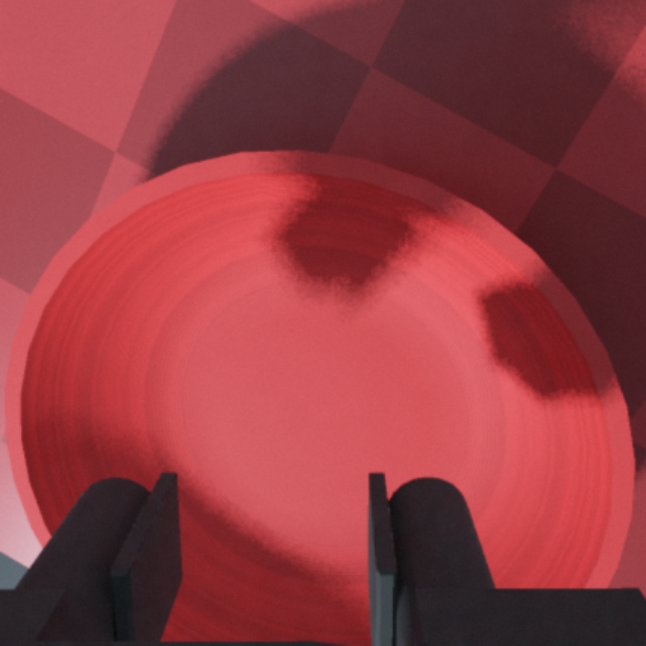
how much sideways and how much vertical for the gripper to target the bowl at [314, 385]
Give it in millimetres. Answer in a sentence. Centering the claw on the bowl means moving it 5 mm to the right and 11 mm up.
Straight-line distance, gripper fingertips to the surface at [361, 569] (millimetres)? Answer in a sentence. The gap from the gripper tips to the surface at [361, 569] is around 42 mm.
How far past the fingertips, in the pointing direction, is the surface at [252, 47] (millimetres)? Answer in a sentence. Moving straight along its axis, the tool tip reaches the level of the surface at [252, 47] after 32 mm.
Would the hand remain short of the bowl following a 40 mm forward move along its axis? Answer yes or no. no
In the wrist camera, up or down from the end effector centerline, how far is the surface at [252, 47] (millimetres)? Answer in a sentence. The up/down offset of the surface at [252, 47] from the tool axis, in the gripper's own frame, is 71 mm up.
How far left or right should I steer the arm to line up with the surface at [252, 47] (millimetres)? Answer in a sentence. The left/right displacement of the surface at [252, 47] relative to the tool tip is 5 mm to the left.
